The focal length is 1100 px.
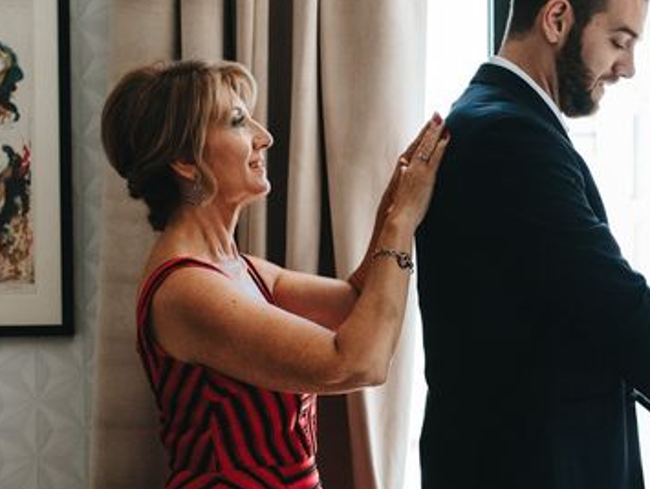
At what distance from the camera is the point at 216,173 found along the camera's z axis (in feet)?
5.03

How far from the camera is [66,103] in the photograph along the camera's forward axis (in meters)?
2.10

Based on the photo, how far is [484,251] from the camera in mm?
1374

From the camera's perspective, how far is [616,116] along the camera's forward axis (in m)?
2.30

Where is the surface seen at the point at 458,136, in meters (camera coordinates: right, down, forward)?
(0.17, -0.14, 1.42)

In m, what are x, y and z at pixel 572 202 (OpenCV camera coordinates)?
(0.30, -0.05, 1.33)

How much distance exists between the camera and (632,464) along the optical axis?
4.59 ft

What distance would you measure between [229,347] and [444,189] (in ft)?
1.12

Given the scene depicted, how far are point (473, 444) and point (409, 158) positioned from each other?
0.39 m

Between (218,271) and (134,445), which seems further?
(134,445)

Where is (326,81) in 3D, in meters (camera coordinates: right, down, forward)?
(0.00, -0.30, 2.01)

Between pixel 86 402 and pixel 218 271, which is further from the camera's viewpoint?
pixel 86 402

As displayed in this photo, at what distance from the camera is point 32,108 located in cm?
210

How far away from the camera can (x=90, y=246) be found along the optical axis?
7.01ft

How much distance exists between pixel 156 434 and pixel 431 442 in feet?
2.31

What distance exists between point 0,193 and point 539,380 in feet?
3.85

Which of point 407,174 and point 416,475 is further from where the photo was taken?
point 416,475

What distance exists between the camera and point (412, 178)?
4.73ft

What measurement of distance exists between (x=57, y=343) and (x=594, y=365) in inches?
45.2

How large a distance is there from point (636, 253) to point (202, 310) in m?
1.22

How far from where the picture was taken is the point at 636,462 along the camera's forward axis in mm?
1405
